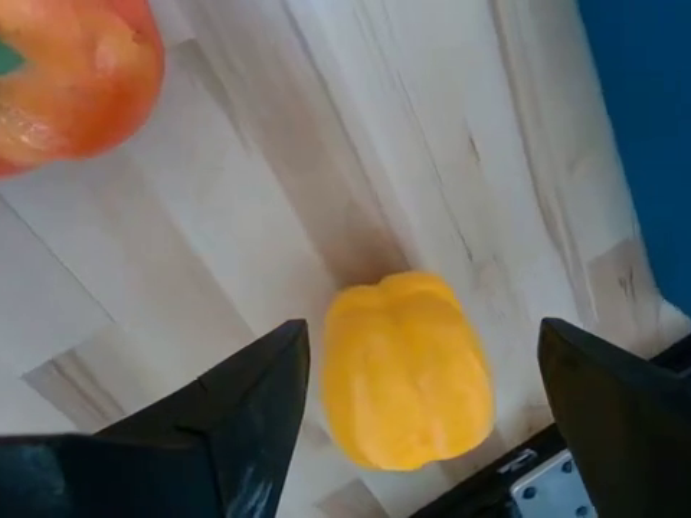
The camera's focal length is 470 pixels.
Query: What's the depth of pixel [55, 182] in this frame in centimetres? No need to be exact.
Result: 17 cm
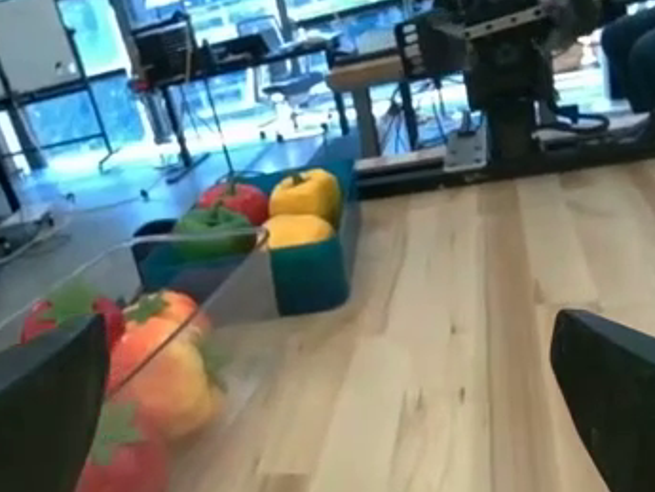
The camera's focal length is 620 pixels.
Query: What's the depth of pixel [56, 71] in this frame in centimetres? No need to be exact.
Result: 425 cm
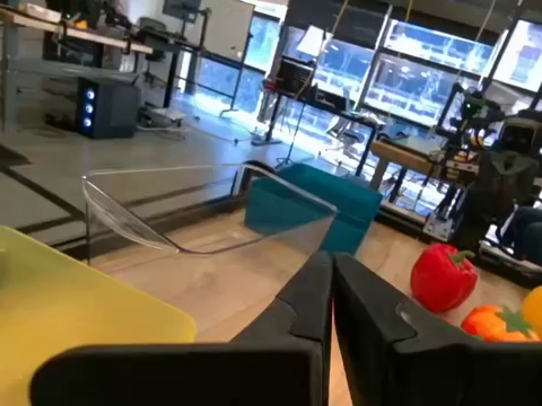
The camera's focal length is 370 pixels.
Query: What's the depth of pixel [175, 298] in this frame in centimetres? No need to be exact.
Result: 36 cm
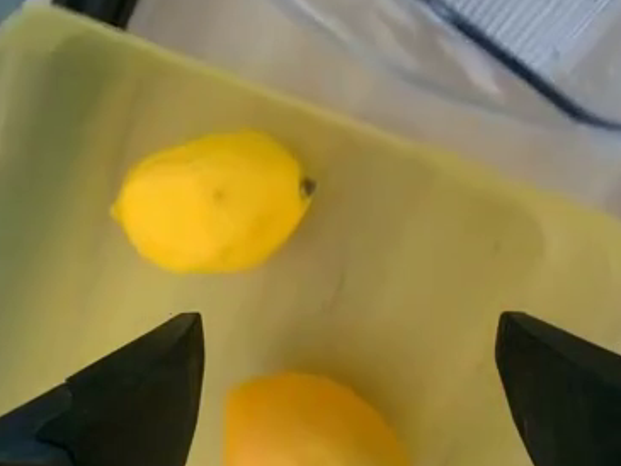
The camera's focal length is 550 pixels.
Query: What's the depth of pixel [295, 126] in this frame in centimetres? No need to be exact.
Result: 21 cm
